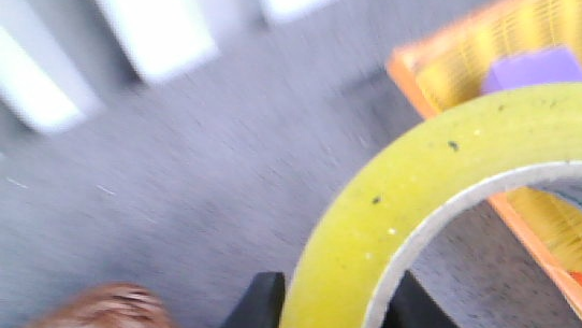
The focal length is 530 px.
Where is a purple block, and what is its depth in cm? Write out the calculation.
Position in the image: (554, 63)
Edges: (487, 74), (579, 63)
Size in pixels = √((579 − 487)² + (74 − 63)²) = 93 px
Physical size ≈ 6.6 cm
Depth = focal length × physical size ÷ size in pixels = 530 × 6.6 ÷ 93 = 37.6 cm
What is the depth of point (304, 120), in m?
0.468
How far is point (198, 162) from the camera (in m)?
0.450
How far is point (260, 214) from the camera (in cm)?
42.0
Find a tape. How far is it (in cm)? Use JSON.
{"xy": [571, 139], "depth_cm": 9.2}
